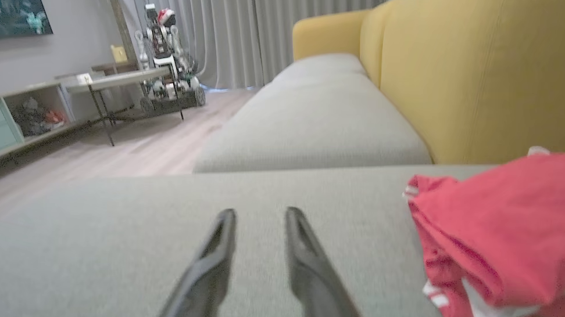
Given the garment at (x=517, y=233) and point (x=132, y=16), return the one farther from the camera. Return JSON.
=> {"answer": "point (x=132, y=16)"}
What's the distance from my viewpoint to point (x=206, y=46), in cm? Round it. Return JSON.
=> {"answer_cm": 373}
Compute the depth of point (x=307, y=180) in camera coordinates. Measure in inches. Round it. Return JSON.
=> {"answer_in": 17}
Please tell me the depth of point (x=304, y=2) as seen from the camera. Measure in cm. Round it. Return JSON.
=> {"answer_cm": 335}
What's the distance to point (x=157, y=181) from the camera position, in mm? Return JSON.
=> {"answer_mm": 498}
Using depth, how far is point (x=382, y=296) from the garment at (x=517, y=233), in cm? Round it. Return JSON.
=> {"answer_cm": 10}
